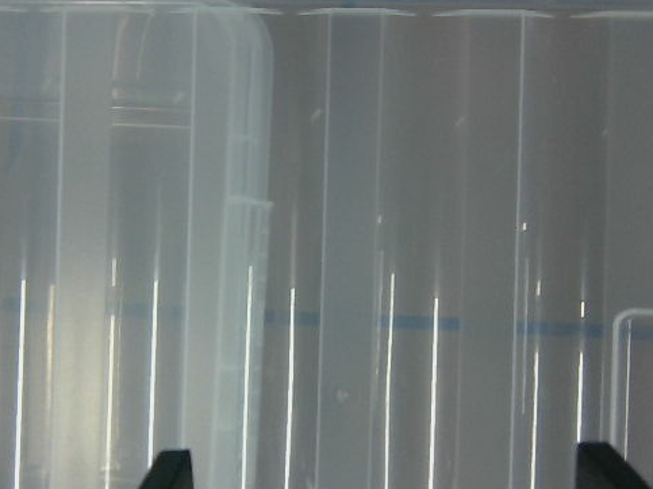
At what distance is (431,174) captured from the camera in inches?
18.01

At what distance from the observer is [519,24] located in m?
0.454

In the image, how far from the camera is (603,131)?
0.451 m

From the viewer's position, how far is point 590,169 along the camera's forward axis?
0.452 m

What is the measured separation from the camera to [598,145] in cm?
45.1

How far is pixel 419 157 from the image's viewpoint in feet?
1.501

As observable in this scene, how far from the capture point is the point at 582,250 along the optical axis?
0.453 metres
